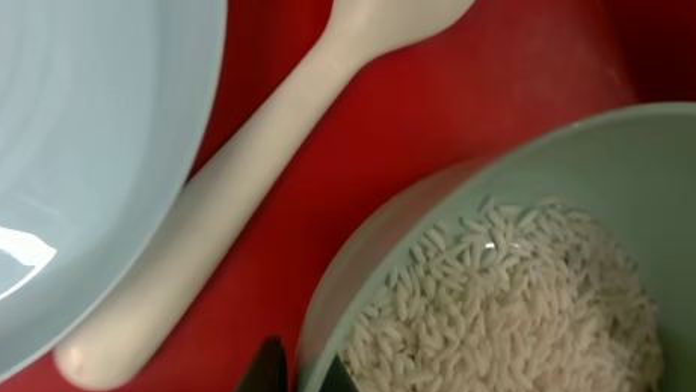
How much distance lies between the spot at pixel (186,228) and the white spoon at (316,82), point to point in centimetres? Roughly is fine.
5

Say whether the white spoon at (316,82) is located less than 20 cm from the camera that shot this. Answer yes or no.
yes

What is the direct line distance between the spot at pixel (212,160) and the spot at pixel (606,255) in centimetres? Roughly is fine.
10

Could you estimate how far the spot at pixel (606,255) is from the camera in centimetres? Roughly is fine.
12

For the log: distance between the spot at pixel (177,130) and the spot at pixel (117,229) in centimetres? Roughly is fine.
3

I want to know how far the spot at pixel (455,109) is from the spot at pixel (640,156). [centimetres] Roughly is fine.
4

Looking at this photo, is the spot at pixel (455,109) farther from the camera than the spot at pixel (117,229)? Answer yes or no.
yes

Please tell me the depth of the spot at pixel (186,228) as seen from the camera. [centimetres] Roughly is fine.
11

